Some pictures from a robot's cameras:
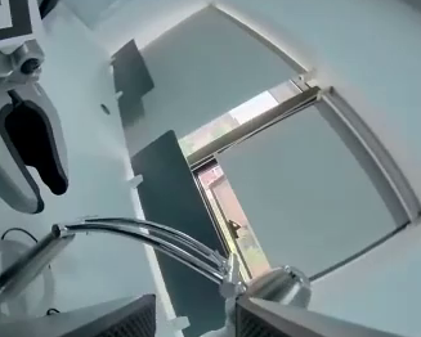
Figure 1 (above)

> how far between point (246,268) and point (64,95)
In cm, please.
120.9 centimetres
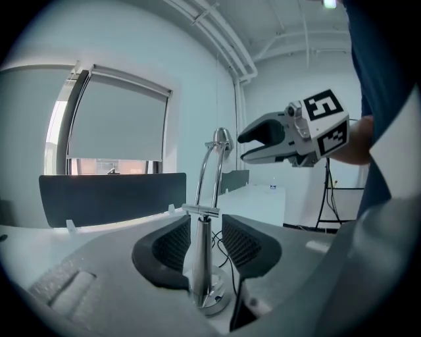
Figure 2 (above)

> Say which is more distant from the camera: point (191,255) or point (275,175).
point (275,175)
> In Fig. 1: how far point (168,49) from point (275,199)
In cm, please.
138.8 centimetres
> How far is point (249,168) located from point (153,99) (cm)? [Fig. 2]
165.2 centimetres
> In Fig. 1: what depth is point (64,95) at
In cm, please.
63.2 centimetres
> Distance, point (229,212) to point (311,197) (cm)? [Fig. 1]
53.8 centimetres
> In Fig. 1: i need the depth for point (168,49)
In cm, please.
144.5 centimetres
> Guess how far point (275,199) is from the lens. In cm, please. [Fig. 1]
81.1 centimetres
